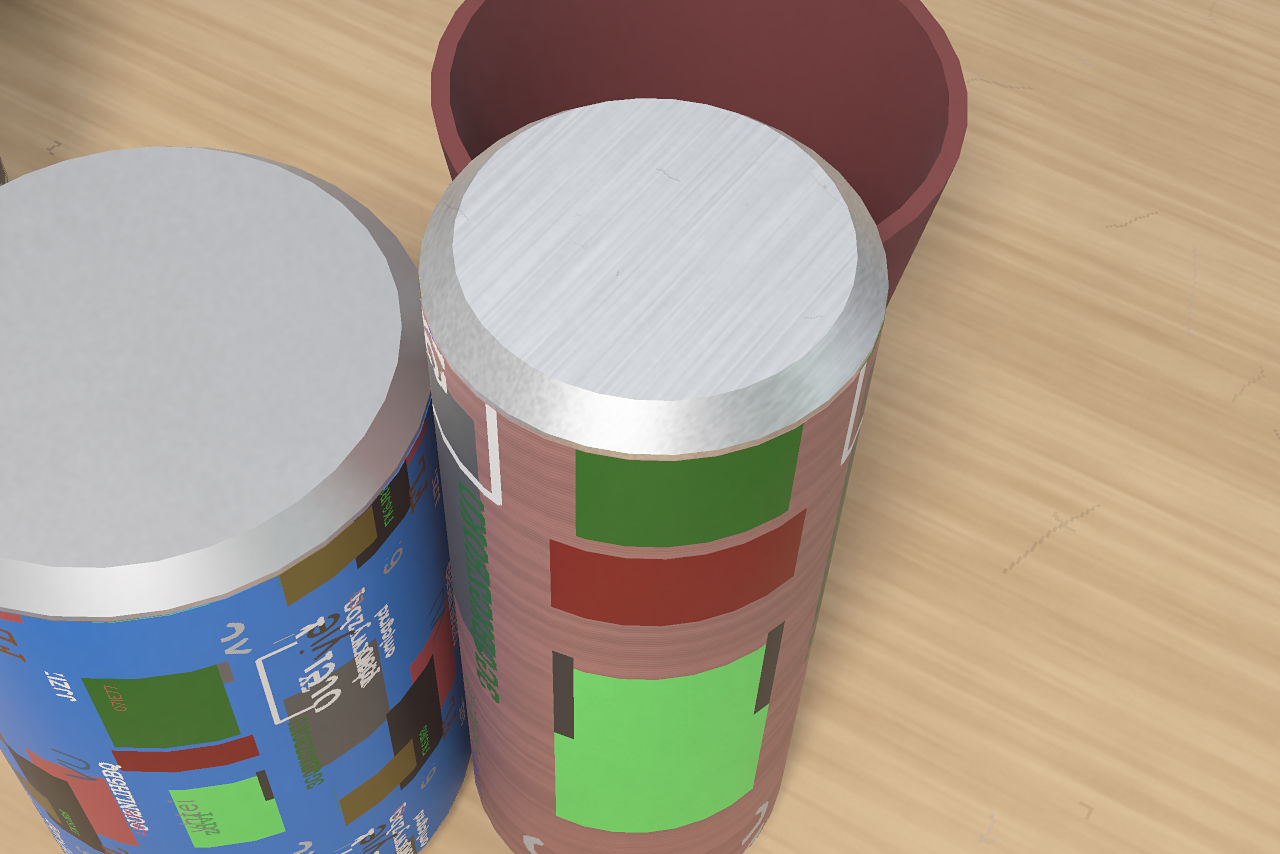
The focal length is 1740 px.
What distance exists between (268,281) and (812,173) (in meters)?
0.07

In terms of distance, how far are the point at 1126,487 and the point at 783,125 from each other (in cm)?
9.7

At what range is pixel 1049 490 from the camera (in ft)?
1.11

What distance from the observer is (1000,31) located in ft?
1.36

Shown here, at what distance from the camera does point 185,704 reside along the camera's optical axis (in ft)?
0.70

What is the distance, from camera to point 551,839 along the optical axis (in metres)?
0.27

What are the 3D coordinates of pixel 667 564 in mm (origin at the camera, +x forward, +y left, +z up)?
(199, -3, -16)

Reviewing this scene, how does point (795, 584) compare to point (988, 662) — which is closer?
point (795, 584)

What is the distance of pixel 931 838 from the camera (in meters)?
0.29

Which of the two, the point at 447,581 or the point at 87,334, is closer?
the point at 87,334

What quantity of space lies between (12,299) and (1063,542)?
7.84 inches

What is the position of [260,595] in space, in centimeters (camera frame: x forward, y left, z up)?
(20.1, 4.4, -1.9)

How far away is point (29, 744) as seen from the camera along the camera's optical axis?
0.23 metres

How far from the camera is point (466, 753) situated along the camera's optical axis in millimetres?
292

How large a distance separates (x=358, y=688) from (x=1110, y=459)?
173 millimetres

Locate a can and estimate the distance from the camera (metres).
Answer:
[643,461], 0.182 metres

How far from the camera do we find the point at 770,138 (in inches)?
8.01
